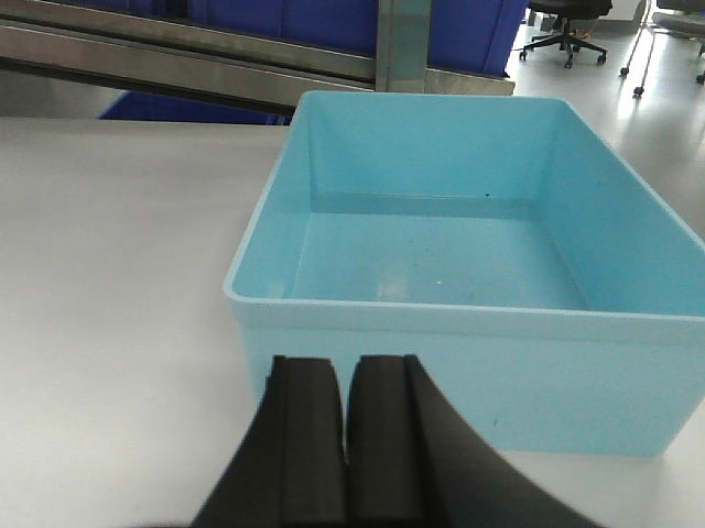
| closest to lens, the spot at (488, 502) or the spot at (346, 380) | The spot at (488, 502). |
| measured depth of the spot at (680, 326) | 234 millimetres. |
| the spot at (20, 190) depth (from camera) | 535 millimetres. |
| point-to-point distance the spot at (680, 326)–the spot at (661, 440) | 85 millimetres. |
